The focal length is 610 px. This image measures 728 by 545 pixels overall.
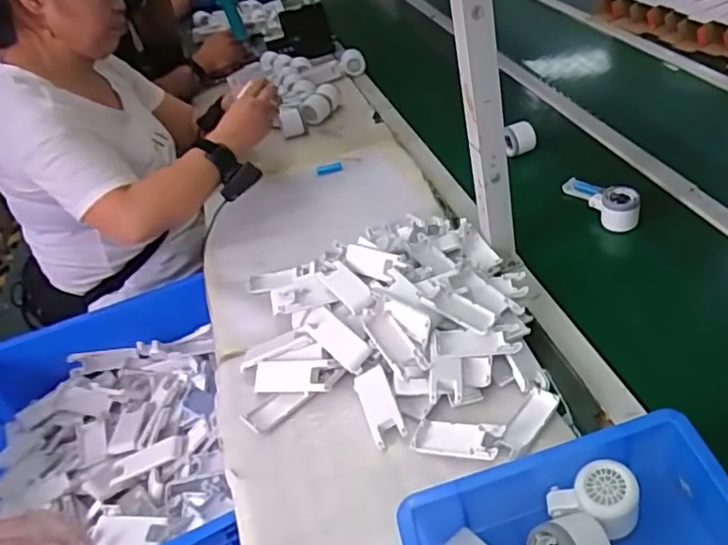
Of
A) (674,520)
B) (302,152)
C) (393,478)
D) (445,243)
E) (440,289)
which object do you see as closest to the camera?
(674,520)

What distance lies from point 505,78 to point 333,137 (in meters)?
0.41

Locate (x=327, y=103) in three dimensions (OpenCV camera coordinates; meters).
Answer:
(-0.075, -0.387, 1.409)

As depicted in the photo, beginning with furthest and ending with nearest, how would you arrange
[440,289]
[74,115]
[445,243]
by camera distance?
[74,115] → [445,243] → [440,289]

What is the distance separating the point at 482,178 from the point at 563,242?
0.24 m

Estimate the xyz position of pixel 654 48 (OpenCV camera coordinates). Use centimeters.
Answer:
(74.0, -57.5, 142.7)

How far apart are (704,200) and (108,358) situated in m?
1.02

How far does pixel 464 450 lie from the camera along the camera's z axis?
0.65m

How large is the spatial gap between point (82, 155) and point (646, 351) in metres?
1.01

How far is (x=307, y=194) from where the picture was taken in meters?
1.18

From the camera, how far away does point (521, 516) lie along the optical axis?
58.3 centimetres

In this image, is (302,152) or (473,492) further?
(302,152)

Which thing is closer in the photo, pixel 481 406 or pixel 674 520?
pixel 674 520

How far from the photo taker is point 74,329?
113.4 cm

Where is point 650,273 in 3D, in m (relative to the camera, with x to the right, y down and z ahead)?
(0.439, 0.002, 0.865)

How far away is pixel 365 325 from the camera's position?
0.78m

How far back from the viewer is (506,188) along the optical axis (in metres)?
0.84

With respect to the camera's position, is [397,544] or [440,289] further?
[440,289]

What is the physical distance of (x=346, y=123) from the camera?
4.474 ft

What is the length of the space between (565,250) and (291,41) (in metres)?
1.07

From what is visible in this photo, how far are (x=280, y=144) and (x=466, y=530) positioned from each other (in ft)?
3.20

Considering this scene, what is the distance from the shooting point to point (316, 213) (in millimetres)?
1123

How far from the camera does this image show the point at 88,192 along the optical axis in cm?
120.3
